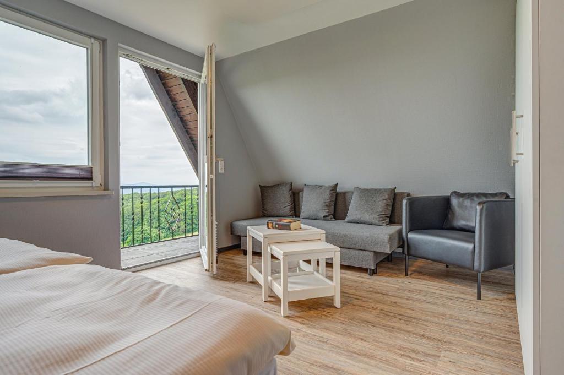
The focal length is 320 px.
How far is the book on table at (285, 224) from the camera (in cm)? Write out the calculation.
Opposite edges: (266, 223), (301, 225)
True size: about 30.2 cm
Apparent size = sqrt((301 - 266)^2 + (225 - 223)^2) = 35 px
Distance from the camera = focal length * true size / apparent size = 320 * 30.2 / 35 = 276.1 cm
